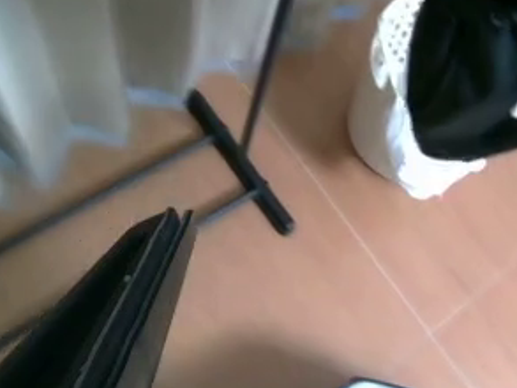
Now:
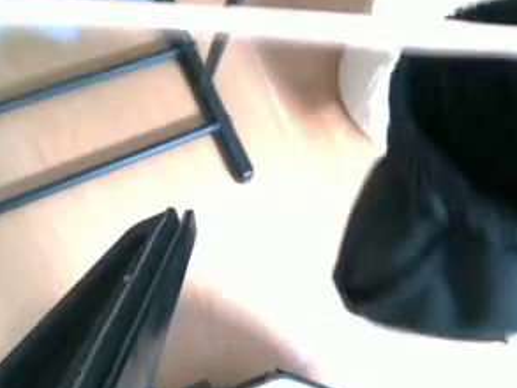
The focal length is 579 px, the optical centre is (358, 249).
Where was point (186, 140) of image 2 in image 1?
[232, 207]
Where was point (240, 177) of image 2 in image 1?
[284, 229]
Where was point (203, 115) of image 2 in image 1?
[243, 185]
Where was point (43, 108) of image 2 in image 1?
[111, 203]
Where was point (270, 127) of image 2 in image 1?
[301, 186]
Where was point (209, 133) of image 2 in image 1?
[251, 198]
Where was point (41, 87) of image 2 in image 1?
[107, 186]
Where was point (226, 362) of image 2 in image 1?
out of view
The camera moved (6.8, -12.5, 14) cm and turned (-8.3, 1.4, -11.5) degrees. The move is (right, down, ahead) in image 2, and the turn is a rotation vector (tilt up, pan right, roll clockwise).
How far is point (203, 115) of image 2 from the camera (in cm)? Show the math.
In image 1: (243, 185)
Lens distortion: small
With the camera's turn undone = (243, 185) rotated by (8.3, -1.4, 11.5) degrees = (249, 74)
Shift in x = 249 - 203 = 46 px
Pixels from centre = 249 - 358 = -109 px
Depth = (focal length × move right - pixels from centre × move ahead) / shift = (579 × 6.8 - (-109) × 14) / 46 = (3937.2 - (-1526)) / 46 = 5463.2 / 46 = 118.8 cm
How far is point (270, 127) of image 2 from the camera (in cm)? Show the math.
In image 1: (301, 186)
Lens distortion: small
With the camera's turn undone = (301, 186) rotated by (8.3, -1.4, 11.5) degrees = (308, 87)
Shift in y = 87 - 127 = -40 px
Pixels from centre = 87 - 249 = -162 px
Depth = (focal length × move down - pixels from centre × move ahead) / shift = (579 × (-12.5) - (-162) × 14) / (-40) = (-7237.5 - (-2268)) / (-40) = -4969.5 / (-40) = 124.2 cm
